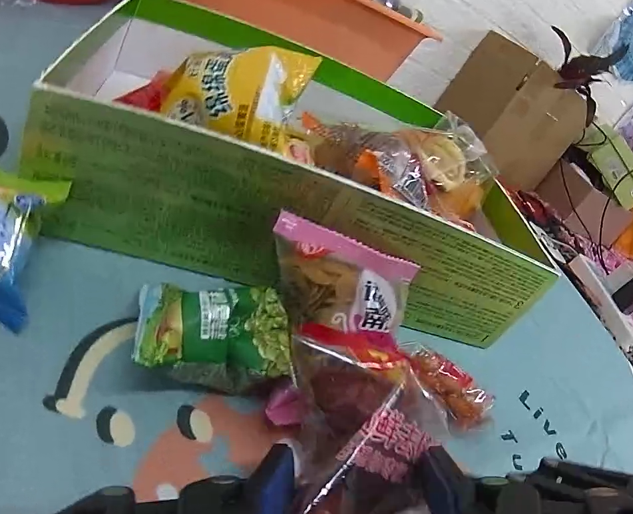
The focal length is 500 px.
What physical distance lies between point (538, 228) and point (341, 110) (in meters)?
0.60

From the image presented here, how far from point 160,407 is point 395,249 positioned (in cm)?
12.5

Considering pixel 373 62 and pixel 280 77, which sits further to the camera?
pixel 373 62

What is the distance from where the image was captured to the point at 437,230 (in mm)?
223

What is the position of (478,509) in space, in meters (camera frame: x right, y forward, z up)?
(0.034, 0.090, -0.052)

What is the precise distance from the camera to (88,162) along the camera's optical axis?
0.18 m

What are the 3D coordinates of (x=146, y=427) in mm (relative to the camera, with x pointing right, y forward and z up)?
(-59, 156, -56)

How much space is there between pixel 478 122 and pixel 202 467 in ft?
2.78

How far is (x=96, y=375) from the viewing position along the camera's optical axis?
162 millimetres

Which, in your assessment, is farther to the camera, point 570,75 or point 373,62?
point 570,75

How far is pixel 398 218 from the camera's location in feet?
0.71

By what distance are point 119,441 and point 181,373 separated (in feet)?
0.10

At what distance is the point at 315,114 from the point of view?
39.4 centimetres

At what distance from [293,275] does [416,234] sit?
0.221 feet

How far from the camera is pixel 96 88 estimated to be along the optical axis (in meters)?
0.30

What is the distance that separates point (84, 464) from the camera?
0.14 m

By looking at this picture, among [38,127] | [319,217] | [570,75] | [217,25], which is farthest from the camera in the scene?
[570,75]

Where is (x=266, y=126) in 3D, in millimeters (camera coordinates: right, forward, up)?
(-22, 211, 57)

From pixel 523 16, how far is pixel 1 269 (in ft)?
3.26

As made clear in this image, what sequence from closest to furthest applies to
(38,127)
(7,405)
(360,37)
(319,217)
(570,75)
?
(7,405) → (38,127) → (319,217) → (360,37) → (570,75)

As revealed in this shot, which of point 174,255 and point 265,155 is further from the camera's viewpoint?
point 174,255

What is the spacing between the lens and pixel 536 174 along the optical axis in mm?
964

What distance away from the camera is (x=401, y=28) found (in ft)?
1.66
